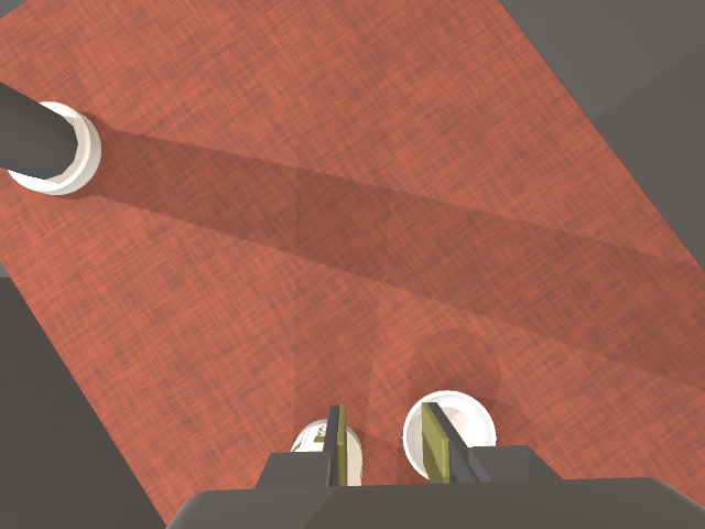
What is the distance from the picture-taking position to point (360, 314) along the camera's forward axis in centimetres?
42.6

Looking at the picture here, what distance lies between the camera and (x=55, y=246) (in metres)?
0.443

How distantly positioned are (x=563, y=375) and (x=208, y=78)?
455 millimetres

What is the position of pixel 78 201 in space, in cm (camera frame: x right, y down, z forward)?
(-27.8, -6.4, 44.4)

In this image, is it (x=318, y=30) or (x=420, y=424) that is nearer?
(x=420, y=424)

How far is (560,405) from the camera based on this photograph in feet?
1.358

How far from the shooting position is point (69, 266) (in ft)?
1.447

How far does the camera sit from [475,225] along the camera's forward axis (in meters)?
0.426

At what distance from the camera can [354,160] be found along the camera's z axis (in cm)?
43.4

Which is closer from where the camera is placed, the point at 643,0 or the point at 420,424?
the point at 420,424

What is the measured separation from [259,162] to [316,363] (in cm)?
20.7

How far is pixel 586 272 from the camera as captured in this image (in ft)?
1.376

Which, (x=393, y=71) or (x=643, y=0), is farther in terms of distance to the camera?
(x=643, y=0)

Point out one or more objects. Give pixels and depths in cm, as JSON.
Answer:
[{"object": "bowl", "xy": [459, 416], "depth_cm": 41.3}]

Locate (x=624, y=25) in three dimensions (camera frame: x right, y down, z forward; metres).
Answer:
(0.790, -0.694, 1.273)

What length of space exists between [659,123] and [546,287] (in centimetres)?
116.4

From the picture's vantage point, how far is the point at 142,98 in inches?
17.59

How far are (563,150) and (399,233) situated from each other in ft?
0.586
